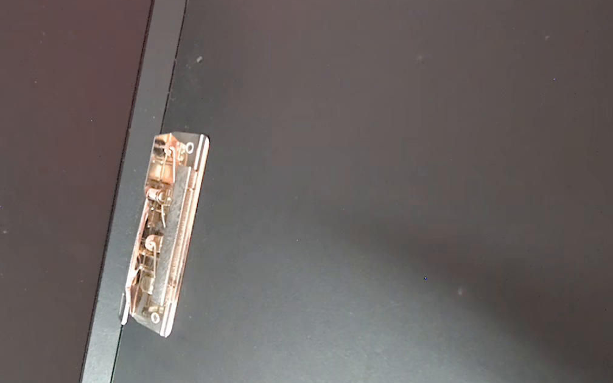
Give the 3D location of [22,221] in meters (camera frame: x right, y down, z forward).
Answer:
(-0.143, 0.013, 0.182)

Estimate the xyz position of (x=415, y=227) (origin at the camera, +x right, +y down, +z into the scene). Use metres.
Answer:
(0.037, 0.013, 0.160)

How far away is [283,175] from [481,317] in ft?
0.292

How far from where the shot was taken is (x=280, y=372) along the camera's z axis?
0.563 ft

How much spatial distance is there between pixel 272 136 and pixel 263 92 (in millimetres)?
21

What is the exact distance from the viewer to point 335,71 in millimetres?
183

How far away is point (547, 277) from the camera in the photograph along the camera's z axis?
0.144m

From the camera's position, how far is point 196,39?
0.216 m

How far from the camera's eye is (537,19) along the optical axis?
15.7 cm

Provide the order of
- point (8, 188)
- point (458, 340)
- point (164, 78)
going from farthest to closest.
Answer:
1. point (164, 78)
2. point (8, 188)
3. point (458, 340)

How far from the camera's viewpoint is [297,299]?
173 mm

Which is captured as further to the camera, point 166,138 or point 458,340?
point 166,138

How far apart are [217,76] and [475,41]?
4.34 inches

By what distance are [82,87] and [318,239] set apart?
0.144 meters

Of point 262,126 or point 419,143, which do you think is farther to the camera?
point 262,126

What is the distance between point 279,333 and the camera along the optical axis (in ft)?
0.572

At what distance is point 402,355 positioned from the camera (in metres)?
0.155

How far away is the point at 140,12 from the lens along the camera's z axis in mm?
227

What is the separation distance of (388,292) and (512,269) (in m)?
0.039

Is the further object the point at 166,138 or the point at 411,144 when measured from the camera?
the point at 166,138

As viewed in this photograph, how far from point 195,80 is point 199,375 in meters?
0.141

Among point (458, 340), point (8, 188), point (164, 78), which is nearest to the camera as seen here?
point (458, 340)

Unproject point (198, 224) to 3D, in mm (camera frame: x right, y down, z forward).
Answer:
(-55, 16, 199)
